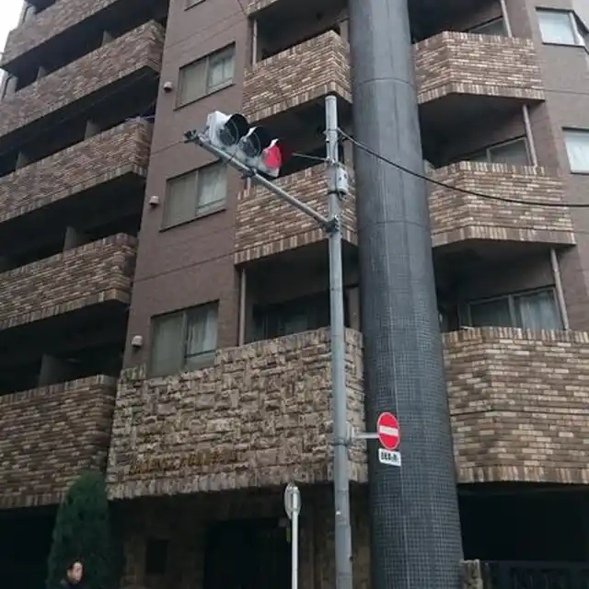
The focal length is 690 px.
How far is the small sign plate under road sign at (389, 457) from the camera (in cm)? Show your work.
Edge pixels: (377, 455), (401, 459)
Actual size ~ 28.6 cm
Size in the image = sqrt((401 - 377)**2 + (459 - 455)**2) = 24 px
Depth = focal length * actual size / size in the image = 690 * 28.6 / 24 = 822.2 cm
